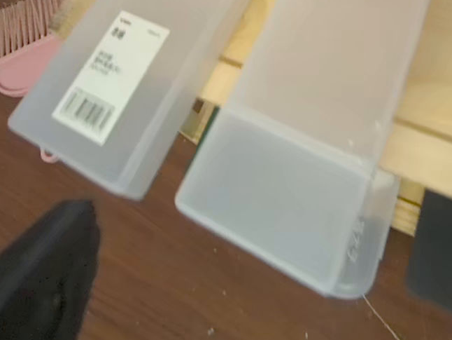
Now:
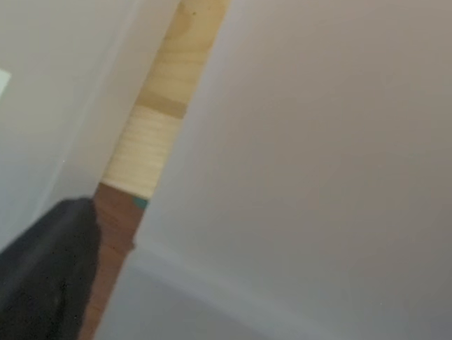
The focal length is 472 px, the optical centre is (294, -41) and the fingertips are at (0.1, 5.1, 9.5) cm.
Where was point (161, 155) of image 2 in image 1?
[227, 83]
